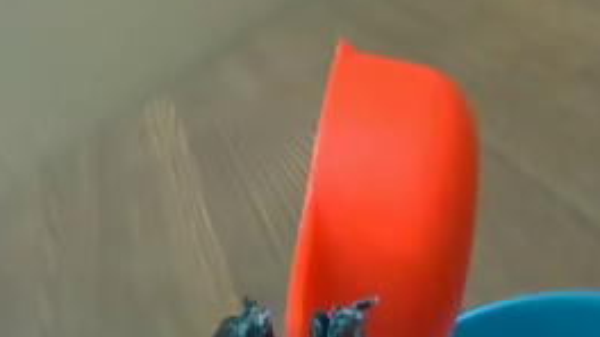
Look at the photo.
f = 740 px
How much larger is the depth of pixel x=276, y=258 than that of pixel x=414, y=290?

0.422 m, approximately.

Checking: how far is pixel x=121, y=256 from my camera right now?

0.656 m or so.

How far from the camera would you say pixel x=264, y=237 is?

Pixel x=264, y=237 sits about 0.572 m away.

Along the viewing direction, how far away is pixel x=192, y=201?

That's 0.673 m.

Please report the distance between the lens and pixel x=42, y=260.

The camera is 0.720 m from pixel x=42, y=260.

